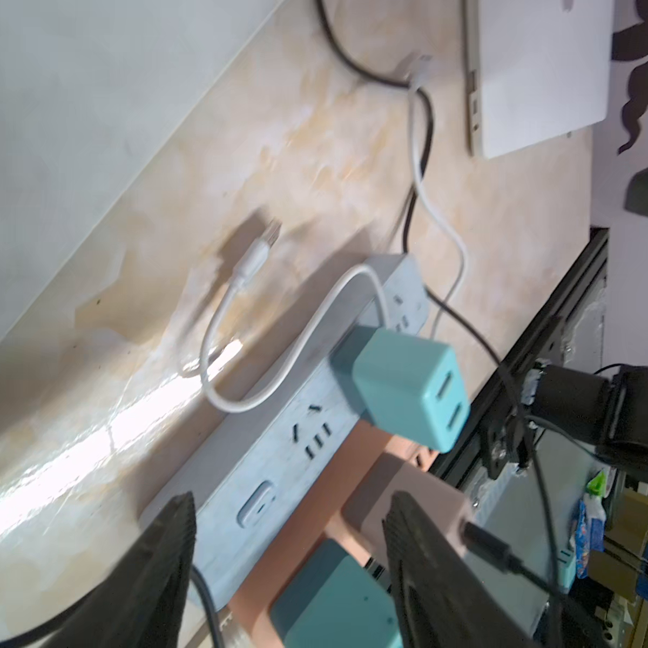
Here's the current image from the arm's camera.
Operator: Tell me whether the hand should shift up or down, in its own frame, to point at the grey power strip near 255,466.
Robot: down
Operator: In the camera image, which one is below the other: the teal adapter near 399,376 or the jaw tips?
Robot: the jaw tips
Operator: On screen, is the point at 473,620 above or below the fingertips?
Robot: below
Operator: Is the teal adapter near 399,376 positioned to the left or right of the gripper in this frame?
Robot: right
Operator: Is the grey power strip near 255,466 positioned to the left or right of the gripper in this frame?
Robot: left
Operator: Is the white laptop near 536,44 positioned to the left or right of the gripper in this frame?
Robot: right
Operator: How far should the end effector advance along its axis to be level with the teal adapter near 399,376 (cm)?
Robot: 5.2 centimeters
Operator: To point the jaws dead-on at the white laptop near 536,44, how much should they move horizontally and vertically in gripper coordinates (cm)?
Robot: right by 20.0 centimeters and up by 13.8 centimeters
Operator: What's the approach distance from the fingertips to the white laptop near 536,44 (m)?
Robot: 0.284 meters
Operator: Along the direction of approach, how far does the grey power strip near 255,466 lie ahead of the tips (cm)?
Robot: 4.0 centimeters
